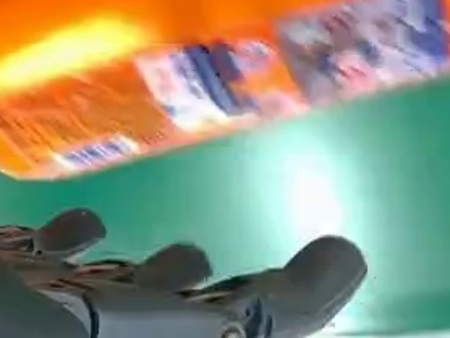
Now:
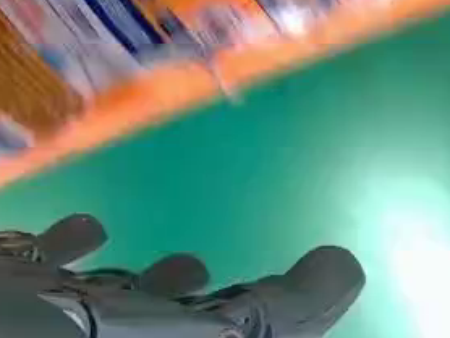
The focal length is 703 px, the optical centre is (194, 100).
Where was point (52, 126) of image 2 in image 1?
[153, 142]
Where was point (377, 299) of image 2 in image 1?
[304, 239]
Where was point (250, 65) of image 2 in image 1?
[285, 120]
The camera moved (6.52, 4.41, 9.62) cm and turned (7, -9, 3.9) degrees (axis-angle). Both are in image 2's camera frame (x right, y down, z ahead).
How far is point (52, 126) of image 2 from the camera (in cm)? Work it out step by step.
In image 1: (153, 142)
Lens distortion: small
Corrected for the turn = (153, 142) rotated by (-7, 9, -3.9) degrees = (270, 229)
Shift in x = 270 - 52 = 218 px
Pixels from centre = 270 - 194 = 76 px
Depth = (focal length * move right - pixels from centre * move ahead) / shift = (703 * 6.52 - 76 * 9.62) / 218 = (4583.56 - 731.12) / 218 = 3852.44 / 218 = 17.7 cm
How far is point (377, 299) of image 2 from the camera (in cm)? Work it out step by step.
In image 1: (304, 239)
Lens distortion: small
Corrected for the turn = (304, 239) rotated by (-7, 9, -3.9) degrees = (440, 326)
Shift in x = 440 - 377 = 63 px
Pixels from centre = 440 - 194 = 246 px
Depth = (focal length * move right - pixels from centre * move ahead) / shift = (703 * 6.52 - 246 * 9.62) / 63 = (4583.56 - 2366.52) / 63 = 2217.04 / 63 = 35.2 cm
